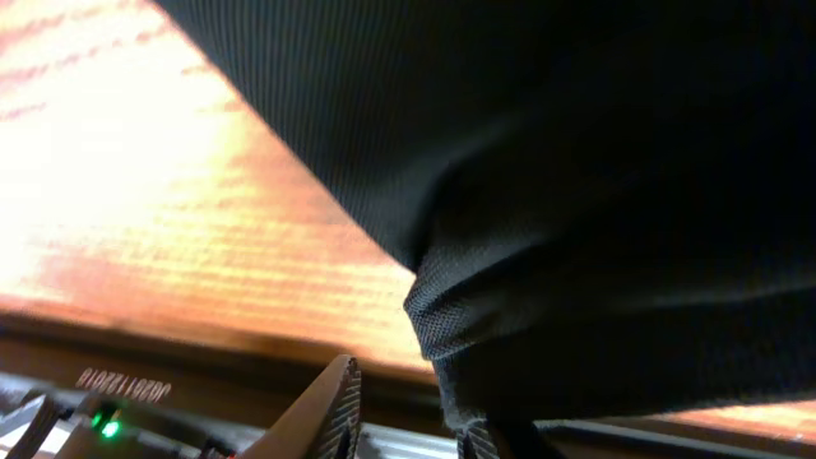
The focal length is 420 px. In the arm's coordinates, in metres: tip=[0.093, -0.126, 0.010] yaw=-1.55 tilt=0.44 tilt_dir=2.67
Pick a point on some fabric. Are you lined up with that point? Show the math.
Fabric: pixel (559, 144)
Spot straight below the gripper: (425, 296)
Error right in the image ≈ 0.020 m
Error up in the image ≈ 0.056 m
Image right, in the arm's axes = (cos(yaw), sin(yaw)) = (cos(-1.55), sin(-1.55)) = (0.021, -1.000)
Image up, in the arm's axes = (-sin(yaw), cos(yaw)) = (1.000, 0.021)
Move = error right × image right + error up × image up = 0.020 × (0.021, -1.000) + 0.056 × (1.000, 0.021) = (0.056, -0.019) m
Target = tip + move = (0.093, -0.126) + (0.056, -0.019) = (0.149, -0.145) m
Distance to move = √(0.056² + (-0.019)²) = 0.059 m
Lined up (within 0.02 m)? 0.059 ≥ 0.02, so no
